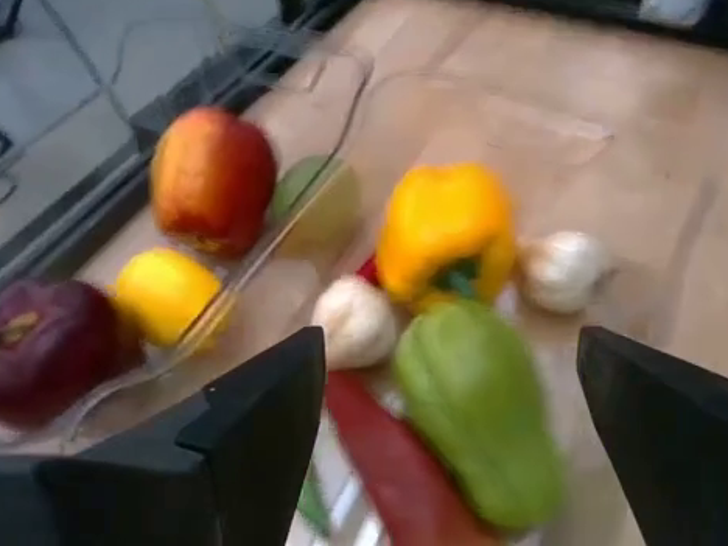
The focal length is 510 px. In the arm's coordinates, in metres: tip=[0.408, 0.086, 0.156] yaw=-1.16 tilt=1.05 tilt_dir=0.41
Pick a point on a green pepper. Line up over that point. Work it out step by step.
Green pepper: pixel (479, 409)
Going straight down, the gripper lands at: (435, 513)
Error right in the image ~ 0.020 m
Error up in the image ~ 0.035 m
Image right, in the arm's axes = (cos(yaw), sin(yaw)) = (cos(-1.16), sin(-1.16)) = (0.399, -0.917)
Image up, in the arm's axes = (-sin(yaw), cos(yaw)) = (0.917, 0.399)
Move = error right * image right + error up * image up = 0.020 * (0.399, -0.917) + 0.035 * (0.917, 0.399) = (0.040, -0.004) m
Goal = tip + move = (0.408, 0.086) + (0.040, -0.004) = (0.448, 0.082) m
Length of the move = sqrt(0.040**2 + (-0.004)**2) = 0.040 m
Already lined up (within 0.02 m)? 0.040 >= 0.02, so no
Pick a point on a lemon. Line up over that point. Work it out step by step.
Lemon: pixel (164, 291)
Going straight down, the gripper lands at: (435, 513)
Error right in the image ~ -0.138 m
Error up in the image ~ 0.105 m
Image right, in the arm's axes = (cos(yaw), sin(yaw)) = (cos(-1.16), sin(-1.16)) = (0.399, -0.917)
Image up, in the arm's axes = (-sin(yaw), cos(yaw)) = (0.917, 0.399)
Move = error right * image right + error up * image up = -0.138 * (0.399, -0.917) + 0.105 * (0.917, 0.399) = (0.041, 0.168) m
Goal = tip + move = (0.408, 0.086) + (0.041, 0.168) = (0.449, 0.254) m
Length of the move = sqrt(0.041**2 + 0.168**2) = 0.173 m
Already lined up (within 0.02 m)? 0.173 >= 0.02, so no
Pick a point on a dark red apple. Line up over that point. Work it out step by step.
Dark red apple: pixel (19, 347)
Going straight down, the gripper lands at: (435, 513)
Error right in the image ~ -0.171 m
Error up in the image ~ 0.053 m
Image right, in the arm's axes = (cos(yaw), sin(yaw)) = (cos(-1.16), sin(-1.16)) = (0.399, -0.917)
Image up, in the arm's axes = (-sin(yaw), cos(yaw)) = (0.917, 0.399)
Move = error right * image right + error up * image up = -0.171 * (0.399, -0.917) + 0.053 * (0.917, 0.399) = (-0.020, 0.178) m
Goal = tip + move = (0.408, 0.086) + (-0.020, 0.178) = (0.388, 0.264) m
Length of the move = sqrt((-0.020)**2 + 0.178**2) = 0.179 m
Already lined up (within 0.02 m)? 0.179 >= 0.02, so no
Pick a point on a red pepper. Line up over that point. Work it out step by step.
Red pepper: pixel (389, 462)
Going straight down, the gripper lands at: (435, 513)
Error right in the image ~ -0.019 m
Error up in the image ~ 0.020 m
Image right, in the arm's axes = (cos(yaw), sin(yaw)) = (cos(-1.16), sin(-1.16)) = (0.399, -0.917)
Image up, in the arm's axes = (-sin(yaw), cos(yaw)) = (0.917, 0.399)
Move = error right * image right + error up * image up = -0.019 * (0.399, -0.917) + 0.020 * (0.917, 0.399) = (0.011, 0.025) m
Goal = tip + move = (0.408, 0.086) + (0.011, 0.025) = (0.419, 0.111) m
Length of the move = sqrt(0.011**2 + 0.025**2) = 0.027 m
Already lined up (within 0.02 m)? 0.027 >= 0.02, so no
